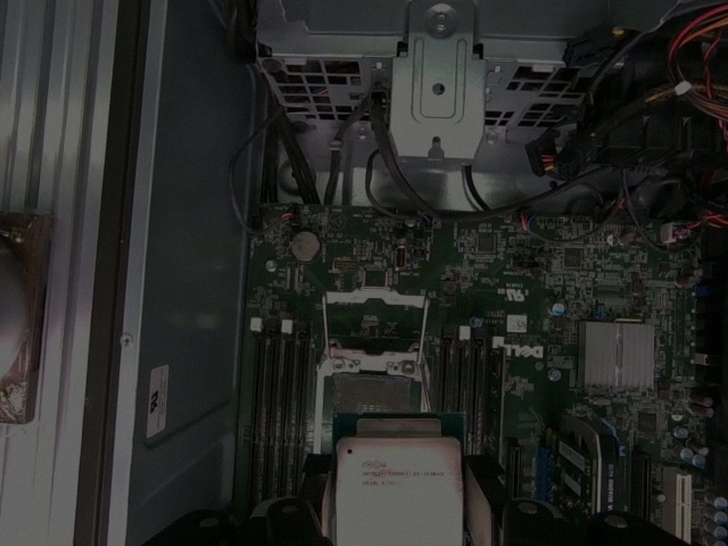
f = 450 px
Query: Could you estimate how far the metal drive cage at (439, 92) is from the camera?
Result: About 9.2 in.
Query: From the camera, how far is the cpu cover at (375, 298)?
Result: About 12.1 in.
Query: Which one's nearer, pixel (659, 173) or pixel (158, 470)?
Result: Pixel (158, 470).
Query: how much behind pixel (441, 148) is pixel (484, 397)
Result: About 2.7 in.
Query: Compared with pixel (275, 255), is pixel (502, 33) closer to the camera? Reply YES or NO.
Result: YES.
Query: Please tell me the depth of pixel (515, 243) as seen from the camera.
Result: About 12.0 in.
